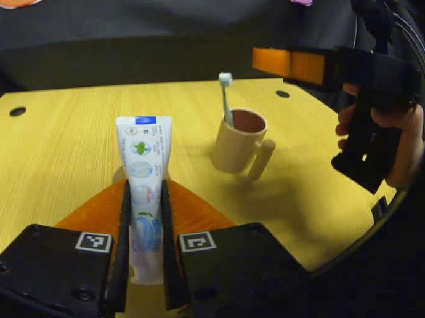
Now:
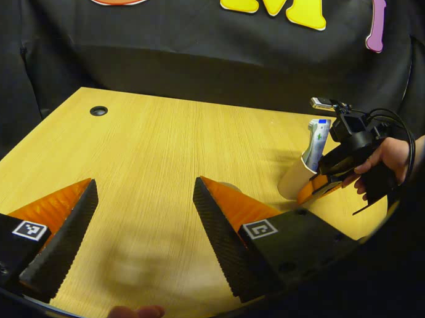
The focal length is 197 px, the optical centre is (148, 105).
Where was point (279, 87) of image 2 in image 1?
[200, 56]
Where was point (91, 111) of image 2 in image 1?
[11, 113]
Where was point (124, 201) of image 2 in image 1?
[38, 193]
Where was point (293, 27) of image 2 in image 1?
out of view
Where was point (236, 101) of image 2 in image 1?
[157, 79]
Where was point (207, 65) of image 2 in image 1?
[115, 46]
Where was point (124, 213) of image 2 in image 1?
[38, 205]
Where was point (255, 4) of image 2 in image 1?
out of view
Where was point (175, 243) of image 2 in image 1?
hidden
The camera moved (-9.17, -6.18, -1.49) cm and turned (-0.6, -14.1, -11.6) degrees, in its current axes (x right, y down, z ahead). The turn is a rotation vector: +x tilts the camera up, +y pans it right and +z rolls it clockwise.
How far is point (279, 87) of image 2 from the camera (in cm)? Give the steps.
Match in image 1: (200, 56)
Lens distortion: too large to triangulate
Depth ≈ 52.5 cm
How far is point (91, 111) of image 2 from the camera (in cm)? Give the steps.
Match in image 1: (11, 113)
Lens distortion: too large to triangulate
Depth ≈ 52.0 cm
